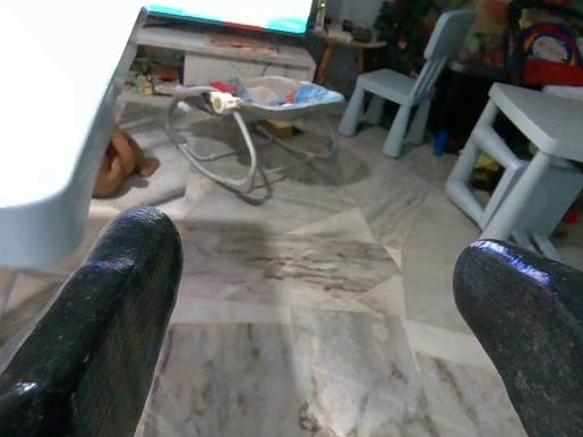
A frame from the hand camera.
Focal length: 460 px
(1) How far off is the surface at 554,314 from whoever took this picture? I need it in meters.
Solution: 0.071 meters
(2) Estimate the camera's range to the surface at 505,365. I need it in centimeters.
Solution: 8.5 centimeters
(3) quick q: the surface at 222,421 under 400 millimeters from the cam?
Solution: no
